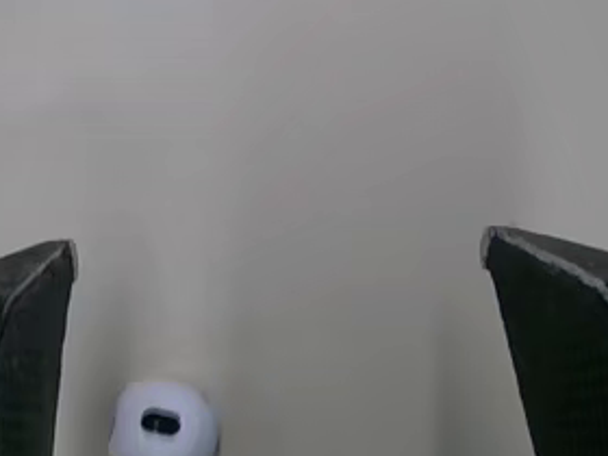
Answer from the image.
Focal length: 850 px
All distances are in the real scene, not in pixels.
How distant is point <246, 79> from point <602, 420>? About 86 millimeters.
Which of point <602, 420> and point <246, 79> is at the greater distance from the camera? Point <246, 79>.
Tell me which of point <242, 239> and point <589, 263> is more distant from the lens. Point <242, 239>.
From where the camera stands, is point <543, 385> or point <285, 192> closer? Point <543, 385>.
